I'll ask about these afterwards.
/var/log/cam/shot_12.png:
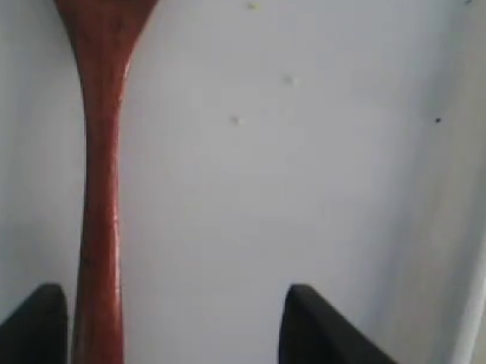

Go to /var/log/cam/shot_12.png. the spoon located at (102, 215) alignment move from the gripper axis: 2 cm to the left, 1 cm up
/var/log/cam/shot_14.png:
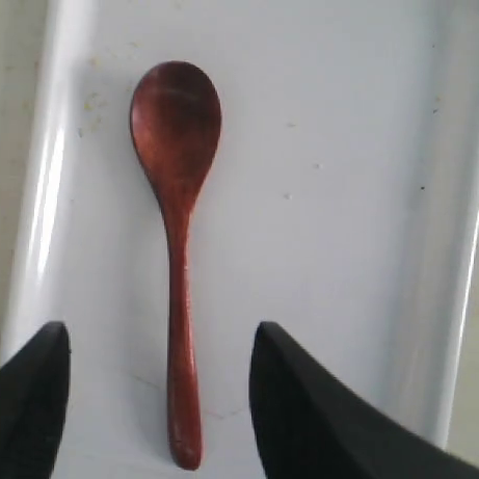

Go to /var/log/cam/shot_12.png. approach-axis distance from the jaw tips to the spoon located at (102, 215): 4 cm
